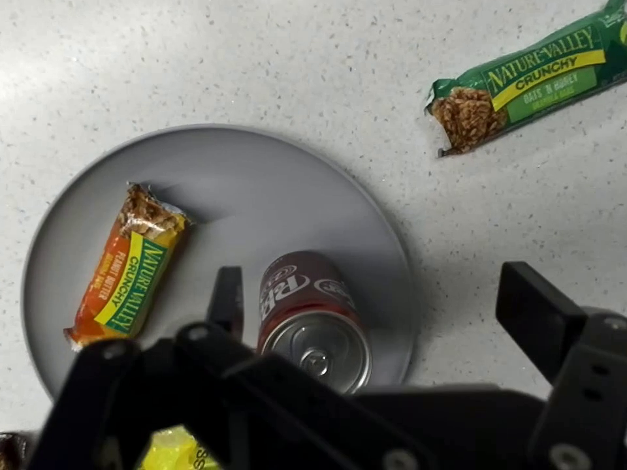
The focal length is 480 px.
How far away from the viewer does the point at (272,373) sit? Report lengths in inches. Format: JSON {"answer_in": 3.6}
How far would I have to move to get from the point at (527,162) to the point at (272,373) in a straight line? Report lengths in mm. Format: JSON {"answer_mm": 281}
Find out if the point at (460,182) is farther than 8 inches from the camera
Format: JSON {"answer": true}
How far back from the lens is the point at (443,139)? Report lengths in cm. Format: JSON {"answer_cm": 31.3}
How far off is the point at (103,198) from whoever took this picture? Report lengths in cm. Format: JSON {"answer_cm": 30.3}
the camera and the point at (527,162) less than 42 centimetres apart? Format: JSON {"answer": true}
